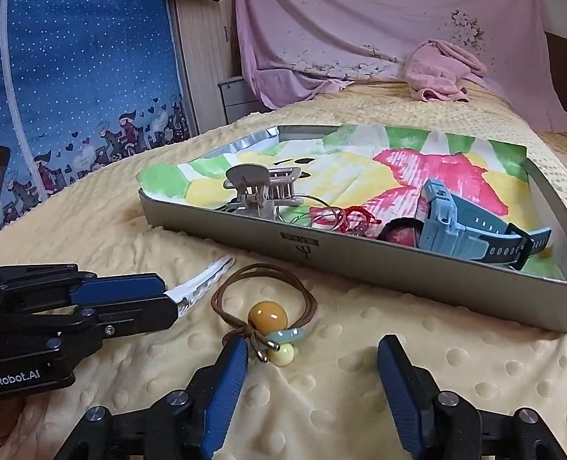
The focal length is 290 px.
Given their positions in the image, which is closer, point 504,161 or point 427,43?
point 504,161

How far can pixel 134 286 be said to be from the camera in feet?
0.50

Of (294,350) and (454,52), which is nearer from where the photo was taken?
(294,350)

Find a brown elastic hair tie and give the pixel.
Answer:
(260,298)

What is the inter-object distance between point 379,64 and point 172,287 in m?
1.30

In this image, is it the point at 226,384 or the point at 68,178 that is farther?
the point at 68,178

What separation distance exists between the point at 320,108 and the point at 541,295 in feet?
2.58

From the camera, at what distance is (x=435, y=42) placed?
3.251ft

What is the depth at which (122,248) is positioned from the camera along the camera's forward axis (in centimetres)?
21.7

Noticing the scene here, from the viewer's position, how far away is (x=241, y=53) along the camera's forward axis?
132.5 cm

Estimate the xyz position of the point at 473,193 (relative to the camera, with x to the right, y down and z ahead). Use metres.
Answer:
(0.180, -0.040, 0.237)

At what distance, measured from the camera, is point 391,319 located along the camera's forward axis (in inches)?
4.93

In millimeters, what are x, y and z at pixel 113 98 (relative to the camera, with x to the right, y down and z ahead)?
(-623, -499, 860)

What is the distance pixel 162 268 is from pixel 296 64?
1.32m

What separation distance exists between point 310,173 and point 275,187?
0.348ft

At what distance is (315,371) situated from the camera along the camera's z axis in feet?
0.35

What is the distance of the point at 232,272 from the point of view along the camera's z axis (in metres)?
0.17

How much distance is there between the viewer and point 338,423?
86 millimetres
